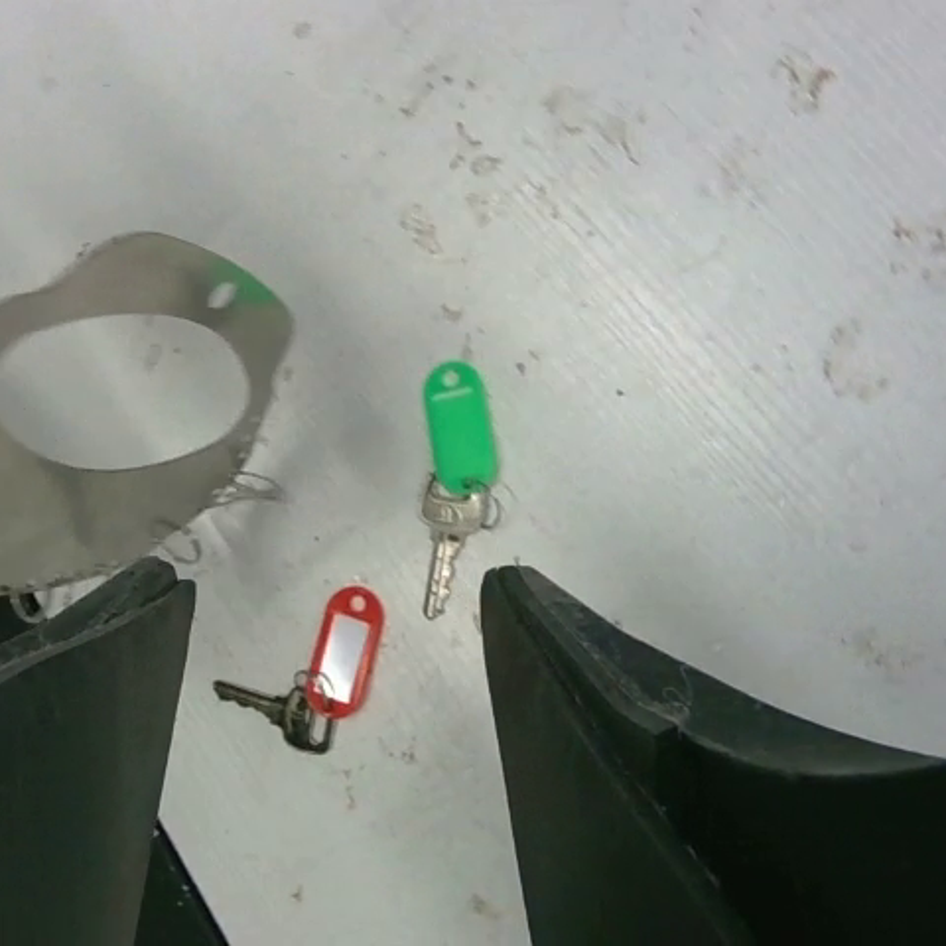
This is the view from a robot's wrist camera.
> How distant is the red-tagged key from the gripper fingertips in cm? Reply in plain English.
The red-tagged key is 17.3 centimetres away.
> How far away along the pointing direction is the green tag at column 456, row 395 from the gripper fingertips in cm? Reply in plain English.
13.7 centimetres ahead.
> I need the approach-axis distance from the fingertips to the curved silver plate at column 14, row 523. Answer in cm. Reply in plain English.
That'd be 3.4 centimetres.
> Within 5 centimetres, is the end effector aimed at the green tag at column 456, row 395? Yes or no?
No
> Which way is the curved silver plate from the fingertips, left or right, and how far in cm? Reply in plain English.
Something like 7.3 centimetres left.
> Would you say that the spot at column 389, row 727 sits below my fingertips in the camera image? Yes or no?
Yes.
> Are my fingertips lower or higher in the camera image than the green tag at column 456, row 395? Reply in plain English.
In the camera image, the fingertips appear lower than the green tag at column 456, row 395.
